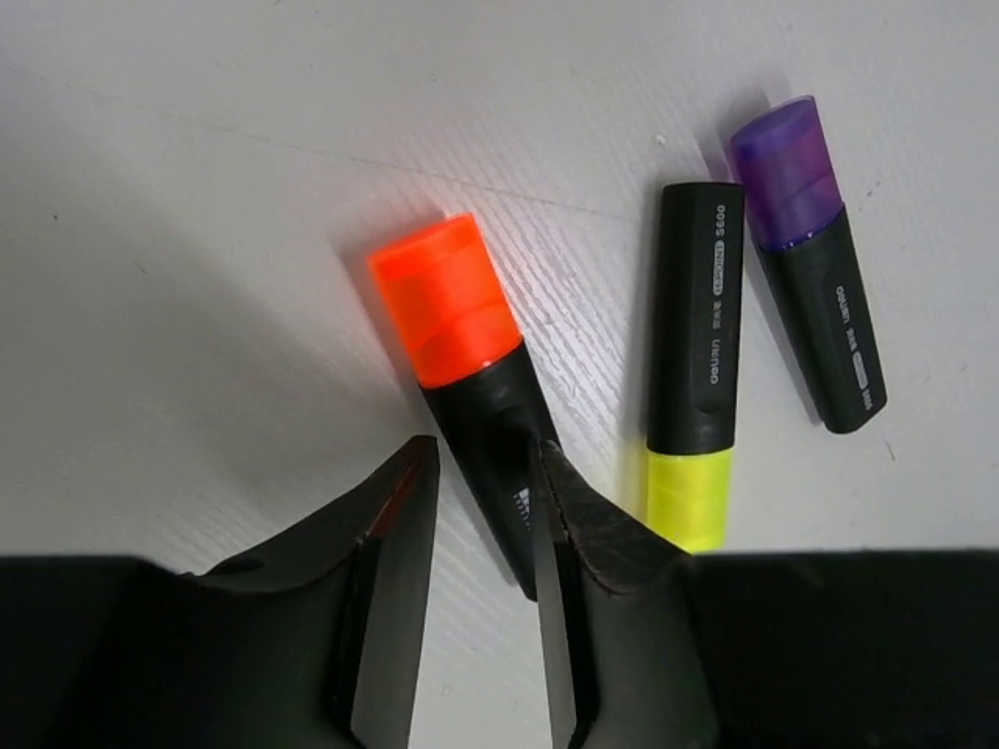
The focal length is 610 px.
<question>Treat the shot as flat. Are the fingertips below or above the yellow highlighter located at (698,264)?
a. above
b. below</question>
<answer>b.</answer>
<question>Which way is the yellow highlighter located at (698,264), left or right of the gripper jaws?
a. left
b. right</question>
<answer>b.</answer>
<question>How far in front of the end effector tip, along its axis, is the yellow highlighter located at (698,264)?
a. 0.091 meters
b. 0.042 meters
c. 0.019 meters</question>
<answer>b.</answer>
